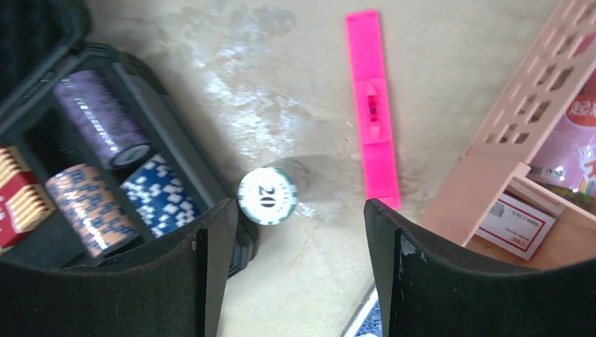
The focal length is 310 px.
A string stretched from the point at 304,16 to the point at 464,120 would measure 156 millimetres.
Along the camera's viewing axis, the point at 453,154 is 247 millimetres out.
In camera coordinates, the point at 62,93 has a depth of 221 millimetres.
